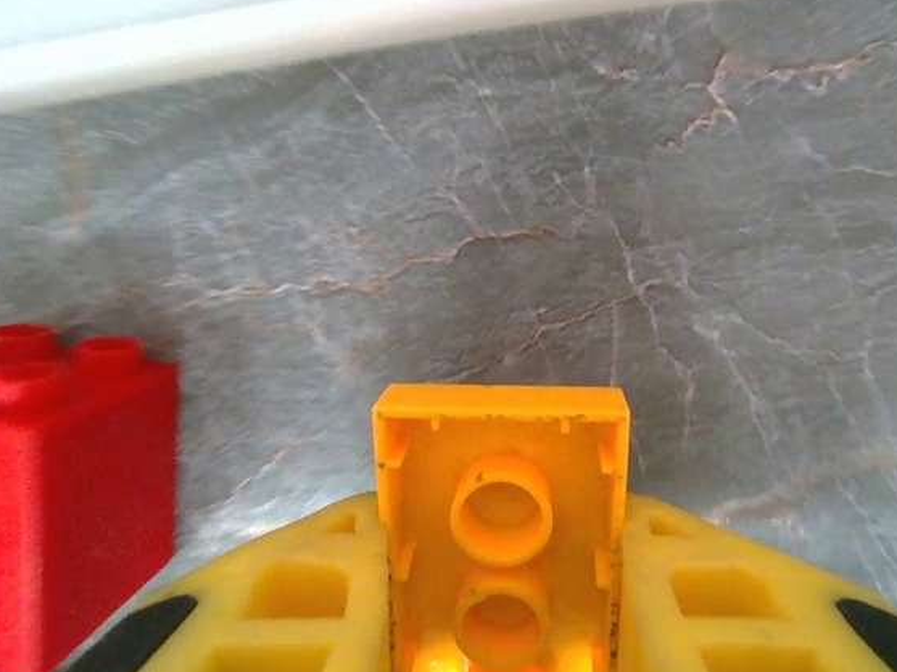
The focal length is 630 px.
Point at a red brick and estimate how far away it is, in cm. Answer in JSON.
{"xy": [73, 476], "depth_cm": 8.9}
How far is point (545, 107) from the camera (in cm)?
9.9
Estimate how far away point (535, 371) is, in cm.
10.6
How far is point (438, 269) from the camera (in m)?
0.10
